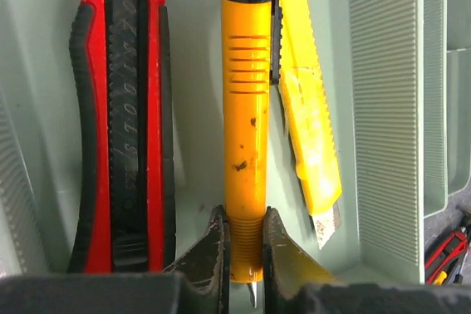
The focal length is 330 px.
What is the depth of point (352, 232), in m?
0.198
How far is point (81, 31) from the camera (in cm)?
10.4
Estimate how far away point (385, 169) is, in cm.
17.4
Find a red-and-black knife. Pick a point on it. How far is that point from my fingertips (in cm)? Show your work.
Where the fingertips would meet: pixel (249, 217), depth ≈ 14.9 cm
Red-and-black knife: pixel (119, 38), depth ≈ 11.0 cm
Ahead = object depth - fingertip depth = 11.0 - 14.9 = -3.9 cm
Right of the fingertips ≈ -4.4 cm
Down from the fingertips ≈ -6.6 cm
Distance = √(ahead² + right² + down²) = √((-3.9)² + (-4.4)² + (-6.6)²) = 8.8 cm
